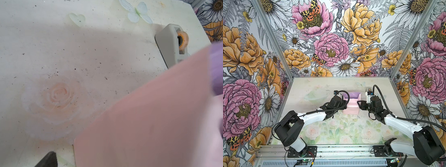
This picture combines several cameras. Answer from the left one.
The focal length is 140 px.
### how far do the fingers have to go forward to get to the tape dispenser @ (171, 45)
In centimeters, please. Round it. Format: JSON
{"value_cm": 27}

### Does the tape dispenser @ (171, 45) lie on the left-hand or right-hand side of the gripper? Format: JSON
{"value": "right"}

